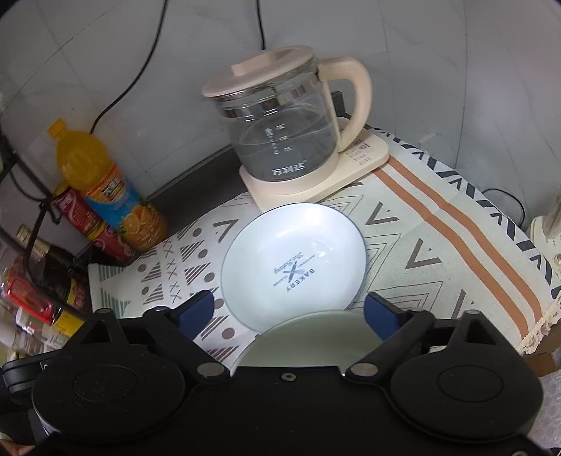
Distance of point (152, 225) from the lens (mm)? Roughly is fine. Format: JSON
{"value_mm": 403}

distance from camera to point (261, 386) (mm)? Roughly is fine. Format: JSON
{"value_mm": 51}

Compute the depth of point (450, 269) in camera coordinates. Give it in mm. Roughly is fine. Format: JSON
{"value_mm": 253}

